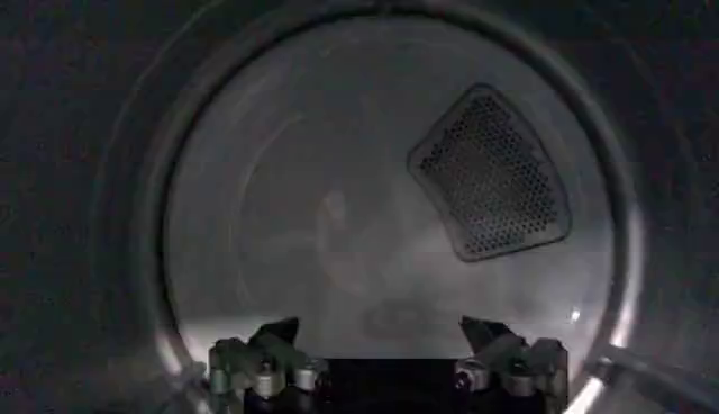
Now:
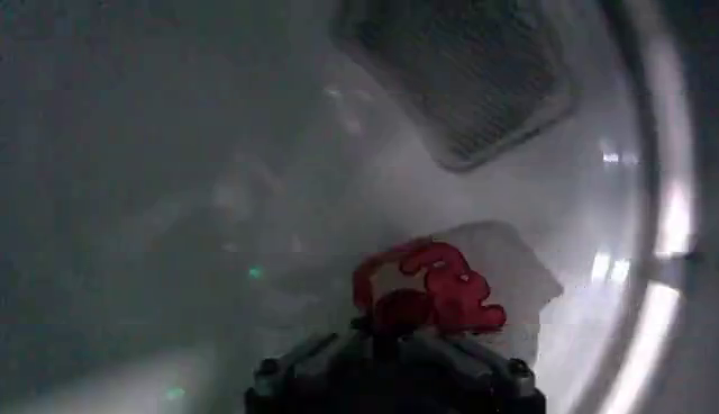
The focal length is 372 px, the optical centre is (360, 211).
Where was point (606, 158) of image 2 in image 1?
[585, 275]
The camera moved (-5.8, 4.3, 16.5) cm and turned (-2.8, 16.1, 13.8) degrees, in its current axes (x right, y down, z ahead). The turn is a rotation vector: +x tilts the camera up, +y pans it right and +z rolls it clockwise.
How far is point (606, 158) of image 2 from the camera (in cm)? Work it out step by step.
Match in image 1: (585, 275)
Lens distortion: small
Corrected for the turn = (585, 275) rotated by (2.8, -16.1, -13.8) degrees = (466, 213)
Shift in x = 466 - 606 = -140 px
Pixels from centre = 466 - 360 = 106 px
Depth = (focal length · move right - pixels from centre · move ahead) / shift = (372 · (-5.8) - 106 · 16.5) / (-140) = (-2157.6 - 1749) / (-140) = -3906.6 / (-140) = 27.9 cm
